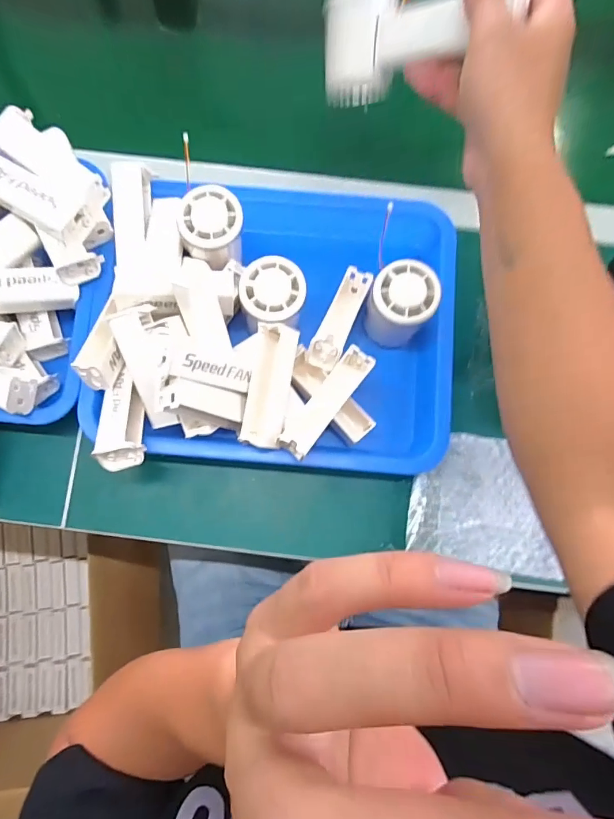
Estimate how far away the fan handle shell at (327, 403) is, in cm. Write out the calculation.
Opposite edges: (364, 352), (287, 449)
Real size ~ 10.5 cm
Size in the image = sqrt((364 - 287)**2 + (449 - 352)**2) = 124 px
Focal length ~ 440 px
Depth = focal length * real size / size in the image = 440 * 10.5 / 124 = 37.3 cm
